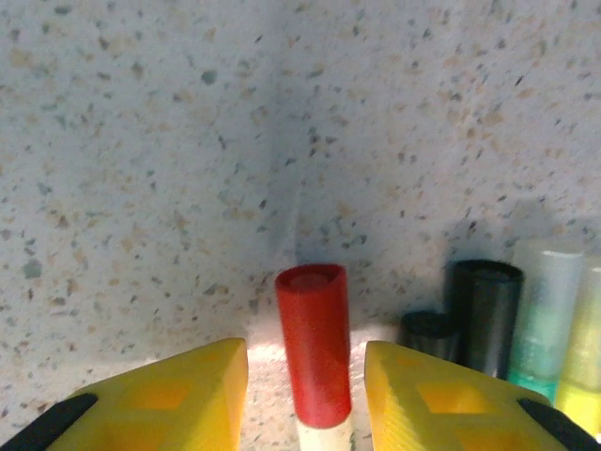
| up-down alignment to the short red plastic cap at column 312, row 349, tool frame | Up by 8 mm. |
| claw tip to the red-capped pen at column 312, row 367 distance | 6 mm. |
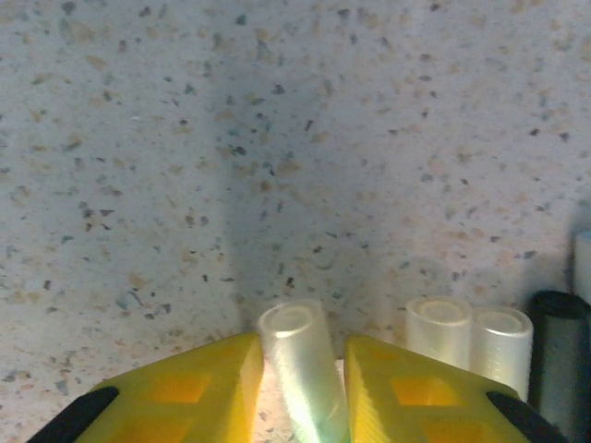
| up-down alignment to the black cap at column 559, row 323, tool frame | Up by 10 mm. |
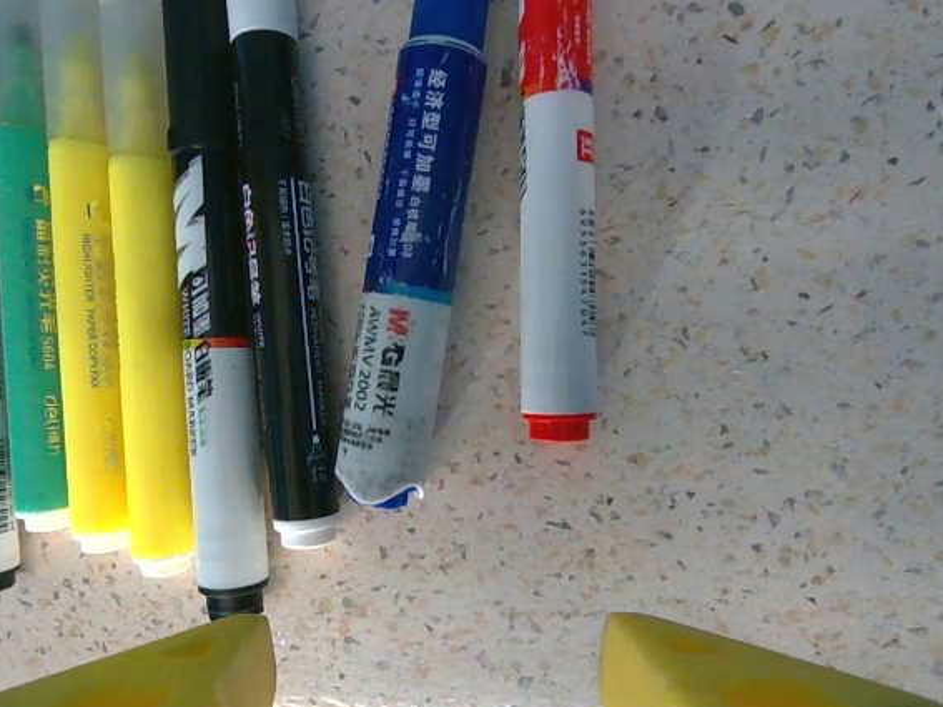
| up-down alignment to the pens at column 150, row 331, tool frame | Up by 21 mm. |
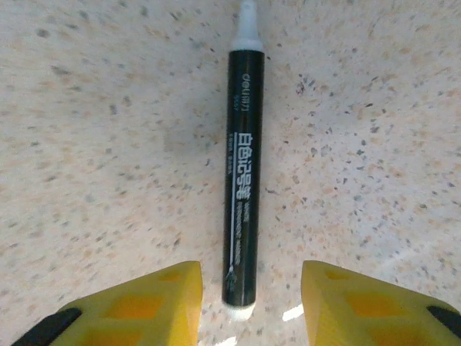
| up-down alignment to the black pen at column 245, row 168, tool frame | Up by 18 mm. |
